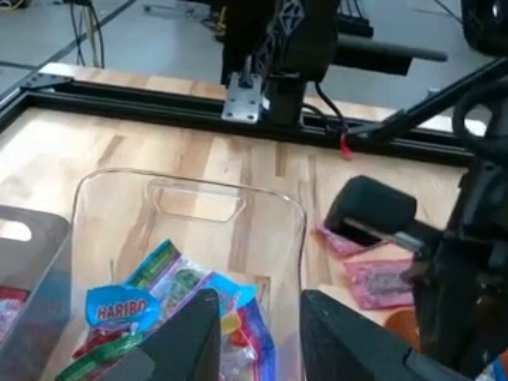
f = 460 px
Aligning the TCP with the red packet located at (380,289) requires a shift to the right.
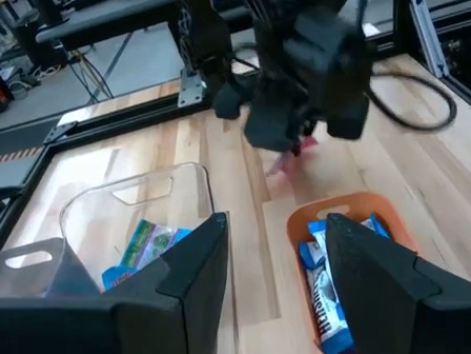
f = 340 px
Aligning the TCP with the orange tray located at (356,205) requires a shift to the right.
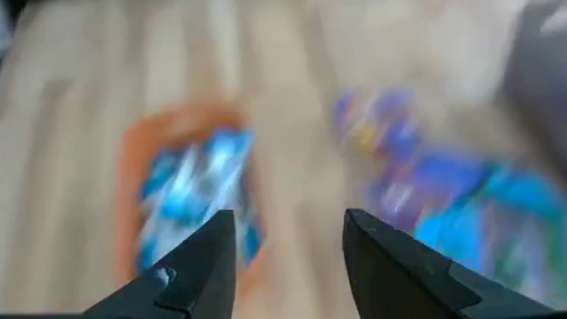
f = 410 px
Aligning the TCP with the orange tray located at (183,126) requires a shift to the left.
